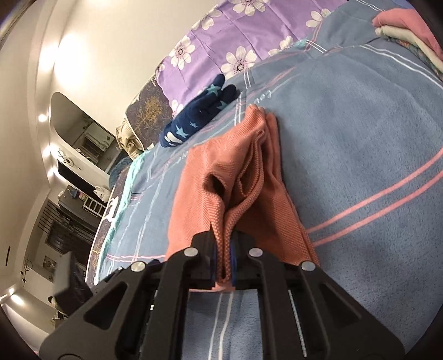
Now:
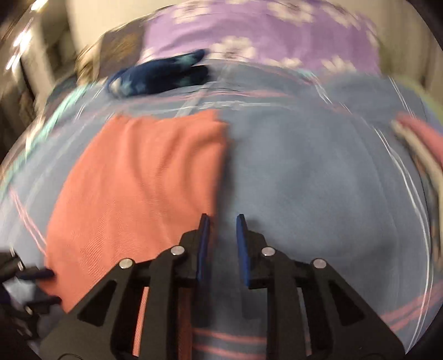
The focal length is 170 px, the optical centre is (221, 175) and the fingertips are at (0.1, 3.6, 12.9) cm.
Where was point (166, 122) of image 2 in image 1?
[230, 132]
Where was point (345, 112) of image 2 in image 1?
[336, 49]
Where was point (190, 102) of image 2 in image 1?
[238, 111]
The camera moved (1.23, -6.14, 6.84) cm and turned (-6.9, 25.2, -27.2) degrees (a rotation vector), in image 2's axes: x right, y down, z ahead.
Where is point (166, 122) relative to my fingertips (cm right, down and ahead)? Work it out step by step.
Match in image 1: (230, 132)
Lens distortion: too large to triangulate
Estimated depth: about 21.0 cm
Right of the camera: about -7.3 cm
Down from the camera: about -7.1 cm
From the fingertips = (right, down, depth) - fingertips = (-7.3, -7.1, 21.0) - (0.1, 3.6, 12.9) = (-7.4, -10.7, 8.1) cm
Is that point where the fingertips would close? no
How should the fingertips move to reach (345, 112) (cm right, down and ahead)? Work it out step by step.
Match in image 1: (336, 49)
Lens distortion: too large to triangulate
Estimated depth: about 21.5 cm
Right of the camera: about 20.9 cm
Down from the camera: about -10.7 cm
From the fingertips = (right, down, depth) - fingertips = (20.9, -10.7, 21.5) - (0.1, 3.6, 12.9) = (20.8, -14.3, 8.6) cm
Is that point where the fingertips would close? no
